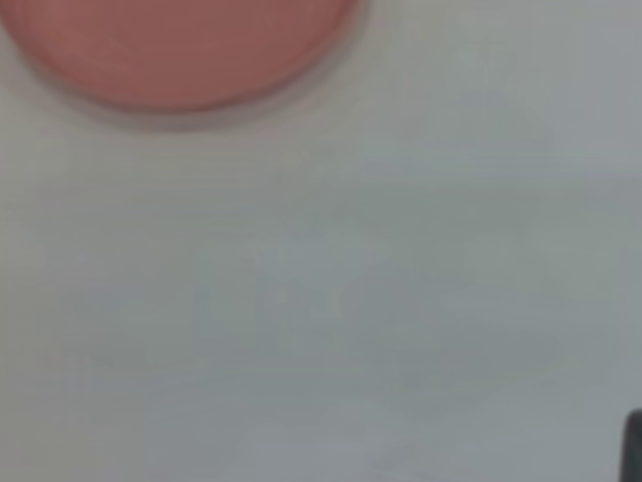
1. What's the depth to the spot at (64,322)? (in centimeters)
48.2
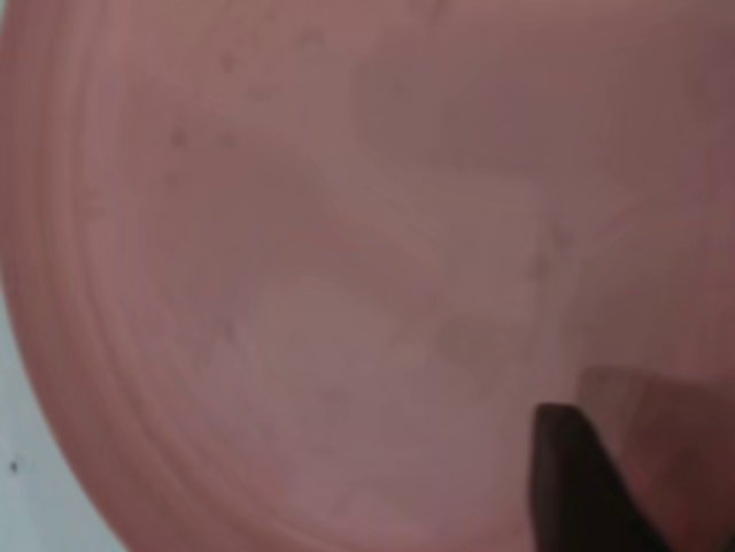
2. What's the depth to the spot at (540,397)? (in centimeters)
13.5
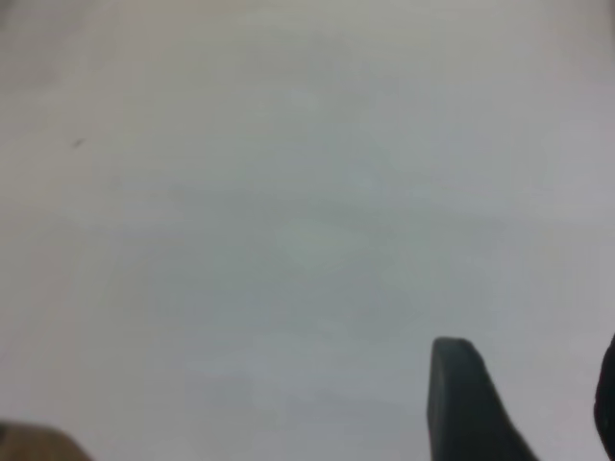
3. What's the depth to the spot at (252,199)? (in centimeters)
51.3
